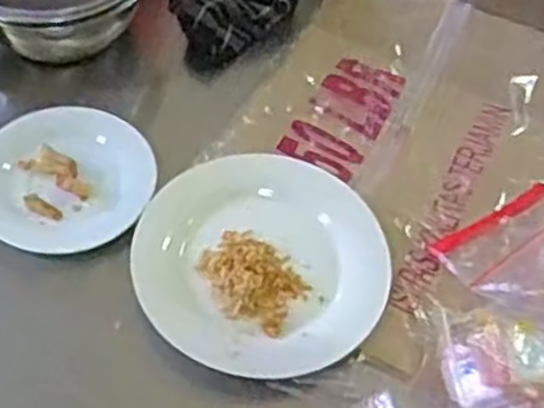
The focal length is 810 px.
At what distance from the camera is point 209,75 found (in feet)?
2.598

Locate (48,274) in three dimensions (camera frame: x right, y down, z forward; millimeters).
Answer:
(-178, 57, 643)

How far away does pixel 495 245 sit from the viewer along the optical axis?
66.0 centimetres

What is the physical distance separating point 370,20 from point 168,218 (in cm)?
31.1

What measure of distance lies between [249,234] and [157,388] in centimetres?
14.4

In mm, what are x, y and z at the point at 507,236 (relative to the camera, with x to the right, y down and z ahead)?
(188, 26, 664)

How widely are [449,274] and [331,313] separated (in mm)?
102

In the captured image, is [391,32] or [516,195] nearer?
[516,195]

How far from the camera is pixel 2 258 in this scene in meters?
0.646

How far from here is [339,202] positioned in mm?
673

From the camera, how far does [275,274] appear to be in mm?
635

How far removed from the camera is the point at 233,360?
23.30 inches

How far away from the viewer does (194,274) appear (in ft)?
2.073

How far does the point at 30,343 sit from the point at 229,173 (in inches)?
8.25

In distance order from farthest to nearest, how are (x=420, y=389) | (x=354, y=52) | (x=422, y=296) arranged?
(x=354, y=52) > (x=422, y=296) > (x=420, y=389)

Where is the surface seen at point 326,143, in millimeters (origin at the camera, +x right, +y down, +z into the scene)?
(48, -54, 733)

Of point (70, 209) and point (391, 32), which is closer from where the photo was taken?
point (70, 209)

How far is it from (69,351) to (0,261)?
0.096 metres

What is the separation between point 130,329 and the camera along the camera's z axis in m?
0.622

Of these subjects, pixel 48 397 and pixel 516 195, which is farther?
pixel 516 195

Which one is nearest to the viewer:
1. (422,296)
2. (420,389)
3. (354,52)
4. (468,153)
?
(420,389)

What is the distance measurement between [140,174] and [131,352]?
15.3 centimetres

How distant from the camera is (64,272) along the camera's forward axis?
64.5 centimetres
